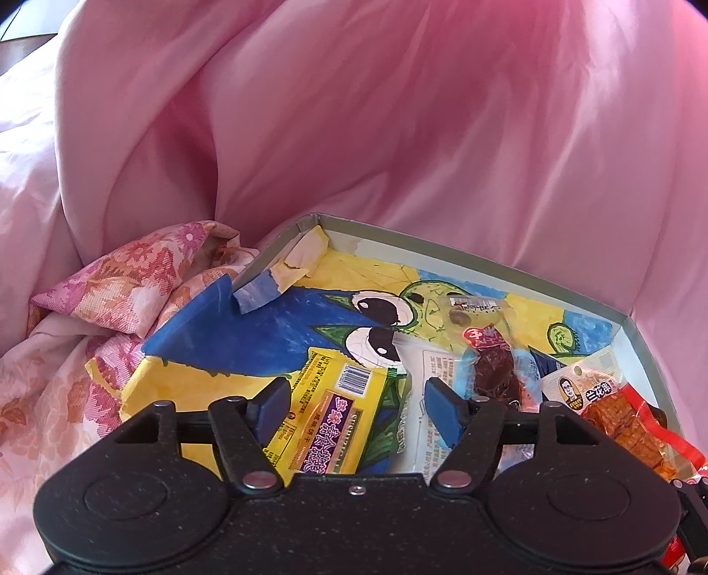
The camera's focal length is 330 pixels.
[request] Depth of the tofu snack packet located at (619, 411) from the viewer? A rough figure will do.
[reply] Approximately 16 cm
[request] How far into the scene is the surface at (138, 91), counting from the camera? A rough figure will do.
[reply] Approximately 17 cm
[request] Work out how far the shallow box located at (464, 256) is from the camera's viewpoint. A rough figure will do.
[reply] Approximately 29 cm
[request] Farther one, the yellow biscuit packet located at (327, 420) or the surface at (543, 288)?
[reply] The surface at (543, 288)
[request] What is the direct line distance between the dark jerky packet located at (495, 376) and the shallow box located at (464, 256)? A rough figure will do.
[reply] Approximately 16 cm
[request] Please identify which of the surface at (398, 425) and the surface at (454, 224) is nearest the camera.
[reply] The surface at (398, 425)
